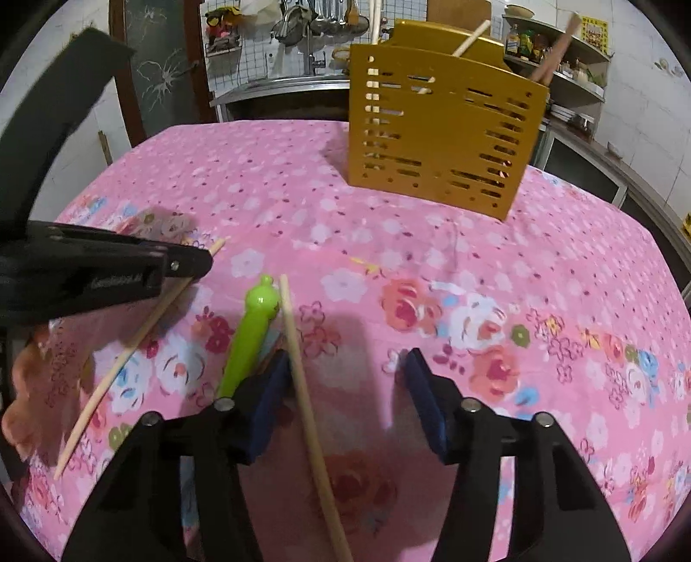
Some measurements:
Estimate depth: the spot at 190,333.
Around 0.132 meters.
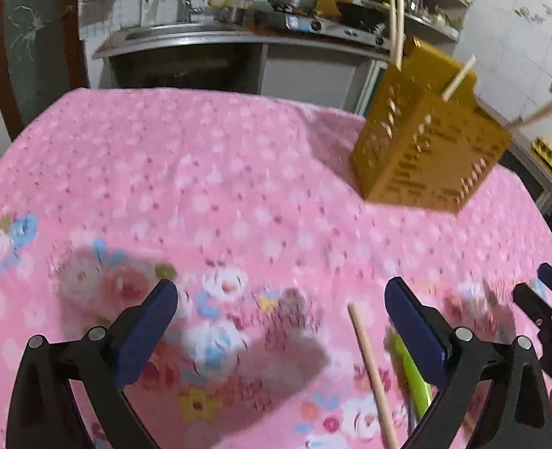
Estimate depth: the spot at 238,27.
Around 0.834 meters.
